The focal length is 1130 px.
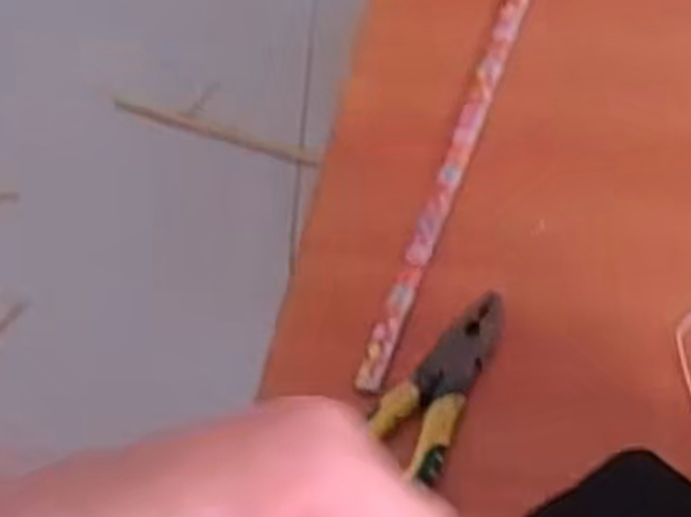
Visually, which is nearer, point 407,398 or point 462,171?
point 407,398

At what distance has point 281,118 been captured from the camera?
1.136 m

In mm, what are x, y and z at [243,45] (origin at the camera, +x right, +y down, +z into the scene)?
(-102, -218, 1178)

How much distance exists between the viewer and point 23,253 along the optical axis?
3.469 feet

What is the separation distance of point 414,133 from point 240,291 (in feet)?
1.186

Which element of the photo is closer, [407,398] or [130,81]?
[407,398]

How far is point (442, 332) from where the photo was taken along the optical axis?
67.6cm

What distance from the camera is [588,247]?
0.705m

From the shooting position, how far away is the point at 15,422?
99.9 centimetres

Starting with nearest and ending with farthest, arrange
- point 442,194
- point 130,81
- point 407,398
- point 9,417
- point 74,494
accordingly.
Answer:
point 74,494, point 407,398, point 442,194, point 9,417, point 130,81

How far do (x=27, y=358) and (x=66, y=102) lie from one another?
25.8cm

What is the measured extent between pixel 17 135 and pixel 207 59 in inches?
7.77

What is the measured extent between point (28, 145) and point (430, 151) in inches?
19.06

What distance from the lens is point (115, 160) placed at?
1105 millimetres

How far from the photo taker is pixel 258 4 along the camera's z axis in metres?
1.208

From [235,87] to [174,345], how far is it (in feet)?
0.889

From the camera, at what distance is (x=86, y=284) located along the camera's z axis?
3.452 feet

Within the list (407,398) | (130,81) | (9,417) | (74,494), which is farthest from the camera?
(130,81)

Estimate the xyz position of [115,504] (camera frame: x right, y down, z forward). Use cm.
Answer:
(-2.3, 2.5, 11.9)

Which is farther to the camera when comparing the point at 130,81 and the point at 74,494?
the point at 130,81

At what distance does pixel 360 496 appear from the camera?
0.125m

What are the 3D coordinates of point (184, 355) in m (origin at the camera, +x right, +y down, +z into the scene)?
(-0.144, 0.088, 1.051)

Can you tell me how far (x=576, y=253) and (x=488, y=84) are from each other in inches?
5.88
